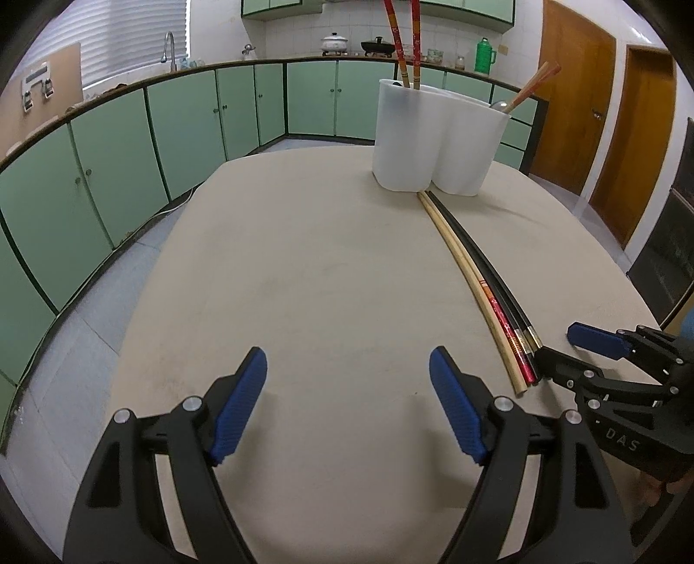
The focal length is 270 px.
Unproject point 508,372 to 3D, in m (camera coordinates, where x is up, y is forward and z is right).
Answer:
(-0.053, 0.134, 0.096)

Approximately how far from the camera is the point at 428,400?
125 mm

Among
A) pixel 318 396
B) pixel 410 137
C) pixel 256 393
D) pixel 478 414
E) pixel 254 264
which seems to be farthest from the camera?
pixel 410 137

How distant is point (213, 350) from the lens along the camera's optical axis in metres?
0.14

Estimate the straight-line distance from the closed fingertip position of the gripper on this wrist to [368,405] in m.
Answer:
0.03

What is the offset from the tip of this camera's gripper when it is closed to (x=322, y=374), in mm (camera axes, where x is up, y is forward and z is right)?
(-12, 4, -14)

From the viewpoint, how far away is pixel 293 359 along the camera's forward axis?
0.459 ft

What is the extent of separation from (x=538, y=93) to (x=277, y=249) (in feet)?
9.02

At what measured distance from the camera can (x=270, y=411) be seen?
118 millimetres

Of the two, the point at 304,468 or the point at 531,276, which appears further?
the point at 531,276

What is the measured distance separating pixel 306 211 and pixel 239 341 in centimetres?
14.4

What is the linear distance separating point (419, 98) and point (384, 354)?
218 millimetres

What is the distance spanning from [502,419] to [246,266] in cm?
18.5

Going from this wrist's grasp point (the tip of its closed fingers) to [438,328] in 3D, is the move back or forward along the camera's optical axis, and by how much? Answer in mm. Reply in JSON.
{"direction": "forward", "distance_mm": 27}

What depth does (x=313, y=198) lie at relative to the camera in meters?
0.26

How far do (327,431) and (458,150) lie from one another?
0.29 metres

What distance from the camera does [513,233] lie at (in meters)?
0.24

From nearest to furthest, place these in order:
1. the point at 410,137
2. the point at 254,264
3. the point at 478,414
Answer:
the point at 478,414 < the point at 254,264 < the point at 410,137

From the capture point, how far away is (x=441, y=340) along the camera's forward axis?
0.497 ft

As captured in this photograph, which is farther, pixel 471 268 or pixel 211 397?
pixel 471 268

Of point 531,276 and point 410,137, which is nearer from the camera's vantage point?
point 531,276

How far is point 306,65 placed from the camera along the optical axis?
1580 millimetres

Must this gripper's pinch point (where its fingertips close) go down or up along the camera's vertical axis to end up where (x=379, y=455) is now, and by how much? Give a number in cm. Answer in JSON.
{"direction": "down", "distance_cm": 4.5}

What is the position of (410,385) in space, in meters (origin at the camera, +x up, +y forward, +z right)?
(-0.053, 0.131, 0.033)

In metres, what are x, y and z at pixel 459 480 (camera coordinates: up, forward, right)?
(-0.093, 0.094, 0.053)

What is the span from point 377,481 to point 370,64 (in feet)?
7.24

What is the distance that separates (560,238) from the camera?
0.812 ft
